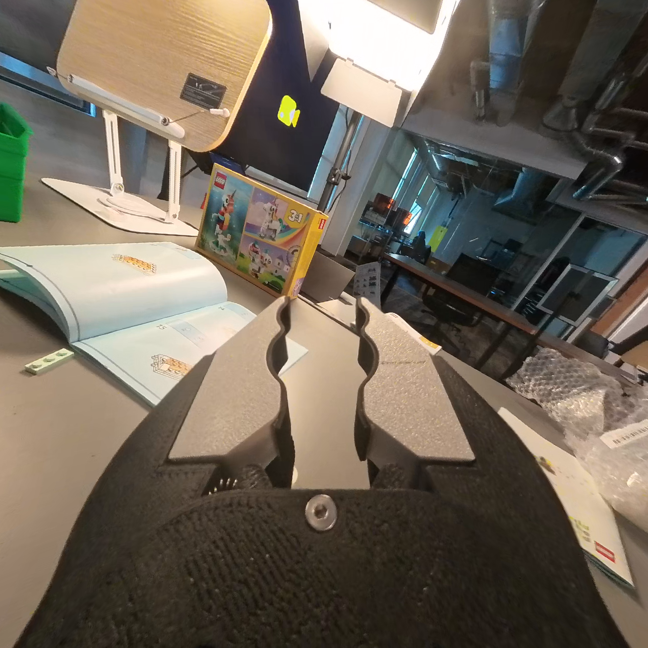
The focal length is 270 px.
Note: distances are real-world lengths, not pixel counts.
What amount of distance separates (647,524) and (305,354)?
367 mm

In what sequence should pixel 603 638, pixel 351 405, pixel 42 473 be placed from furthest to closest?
pixel 351 405, pixel 42 473, pixel 603 638

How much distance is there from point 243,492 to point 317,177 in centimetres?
518.8

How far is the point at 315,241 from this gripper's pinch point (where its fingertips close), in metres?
0.289

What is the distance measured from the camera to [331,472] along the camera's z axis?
0.194 m

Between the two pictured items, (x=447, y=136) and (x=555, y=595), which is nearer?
(x=555, y=595)

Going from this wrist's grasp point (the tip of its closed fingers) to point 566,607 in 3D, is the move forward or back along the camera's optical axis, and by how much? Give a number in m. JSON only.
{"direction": "back", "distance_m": 0.112}

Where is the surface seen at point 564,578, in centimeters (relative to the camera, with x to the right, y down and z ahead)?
(4.0, 4.2, 4.5)

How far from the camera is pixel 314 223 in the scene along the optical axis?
387 mm

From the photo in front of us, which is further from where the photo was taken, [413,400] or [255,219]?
[255,219]

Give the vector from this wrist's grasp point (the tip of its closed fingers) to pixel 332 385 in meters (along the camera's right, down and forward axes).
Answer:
(0.009, 0.078, 0.132)

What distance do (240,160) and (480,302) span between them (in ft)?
6.208

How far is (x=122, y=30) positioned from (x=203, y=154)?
45.21 inches

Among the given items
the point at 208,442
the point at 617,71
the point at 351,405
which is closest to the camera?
the point at 208,442

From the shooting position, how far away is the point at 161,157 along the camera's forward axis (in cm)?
226.0

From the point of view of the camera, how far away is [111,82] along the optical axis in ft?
1.431

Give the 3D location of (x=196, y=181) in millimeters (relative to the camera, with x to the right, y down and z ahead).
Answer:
(-1304, -1463, 2790)

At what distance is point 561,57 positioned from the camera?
286.0 centimetres

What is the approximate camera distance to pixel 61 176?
6.985 feet

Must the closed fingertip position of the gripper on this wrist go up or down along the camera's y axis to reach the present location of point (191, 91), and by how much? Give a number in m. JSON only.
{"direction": "up", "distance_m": 0.340}

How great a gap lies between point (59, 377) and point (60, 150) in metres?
2.947

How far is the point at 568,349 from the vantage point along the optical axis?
1905 millimetres

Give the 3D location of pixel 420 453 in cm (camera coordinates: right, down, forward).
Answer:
(2.3, 3.0, 6.4)

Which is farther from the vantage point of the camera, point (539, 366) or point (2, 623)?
point (539, 366)

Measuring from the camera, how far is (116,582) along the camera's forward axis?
0.139 feet

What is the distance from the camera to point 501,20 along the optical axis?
7.553 ft

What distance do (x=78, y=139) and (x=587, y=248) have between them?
7032 mm
